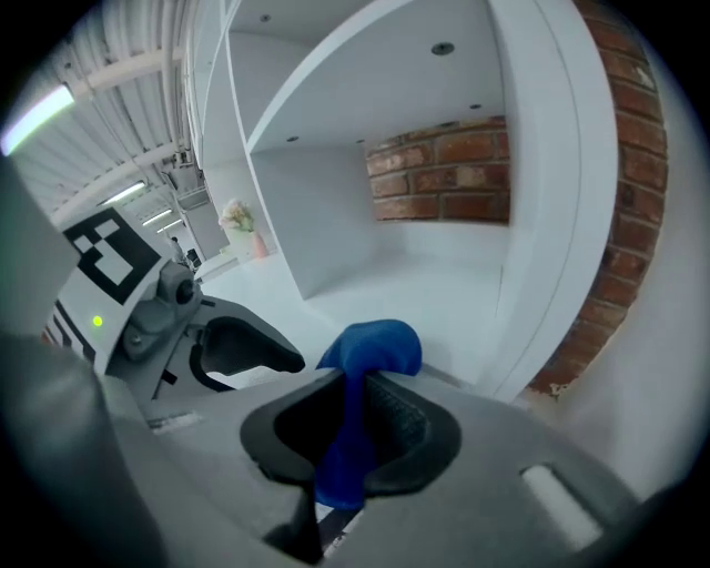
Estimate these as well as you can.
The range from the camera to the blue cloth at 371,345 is 11 centimeters.
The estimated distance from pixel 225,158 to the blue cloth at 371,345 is 94 centimeters.
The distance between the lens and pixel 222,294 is 40 centimeters.
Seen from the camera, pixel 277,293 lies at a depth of 33 centimeters.
